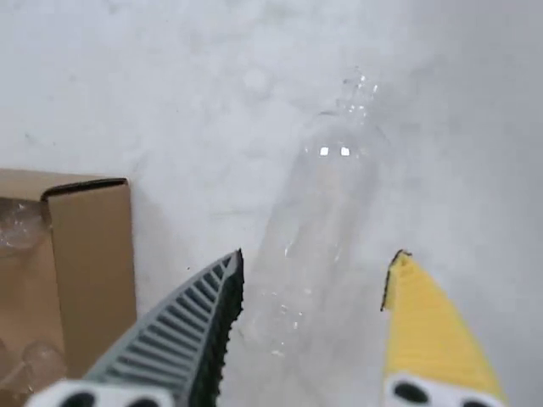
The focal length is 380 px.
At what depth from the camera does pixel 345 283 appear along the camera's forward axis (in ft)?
0.602

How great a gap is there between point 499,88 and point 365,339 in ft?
0.406

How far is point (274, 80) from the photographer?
0.182m

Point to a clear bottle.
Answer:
(322,195)

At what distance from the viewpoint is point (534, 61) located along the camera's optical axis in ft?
0.483

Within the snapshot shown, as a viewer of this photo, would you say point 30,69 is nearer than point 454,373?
No

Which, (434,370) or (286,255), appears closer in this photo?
(434,370)

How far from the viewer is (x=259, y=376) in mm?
205

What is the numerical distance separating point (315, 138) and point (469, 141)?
0.065 m

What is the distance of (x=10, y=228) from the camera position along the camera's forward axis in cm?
26.0

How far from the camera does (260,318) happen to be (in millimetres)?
200

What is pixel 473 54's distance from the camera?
0.154 m

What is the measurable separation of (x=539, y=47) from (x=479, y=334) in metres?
0.120

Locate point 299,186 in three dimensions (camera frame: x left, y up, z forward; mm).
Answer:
(-13, 8, 185)

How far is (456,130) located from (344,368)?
12.3 centimetres

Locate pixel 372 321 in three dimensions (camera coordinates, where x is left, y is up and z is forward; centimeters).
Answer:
(-4.7, -5.6, 18.2)

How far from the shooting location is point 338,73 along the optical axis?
0.172 metres

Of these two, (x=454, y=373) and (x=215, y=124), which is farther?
(x=215, y=124)
